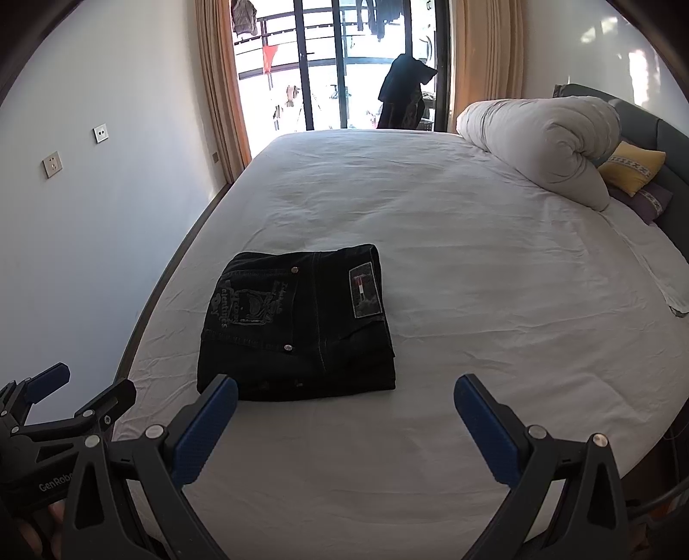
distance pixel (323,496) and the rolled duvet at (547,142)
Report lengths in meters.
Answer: 1.132 m
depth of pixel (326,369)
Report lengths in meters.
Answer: 0.282 m
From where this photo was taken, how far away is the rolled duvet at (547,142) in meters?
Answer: 0.611 m
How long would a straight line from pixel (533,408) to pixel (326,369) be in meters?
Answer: 0.270 m
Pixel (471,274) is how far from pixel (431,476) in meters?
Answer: 0.339 m
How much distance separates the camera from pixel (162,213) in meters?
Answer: 1.211 m
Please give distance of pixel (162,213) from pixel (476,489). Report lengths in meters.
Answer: 1.709 m
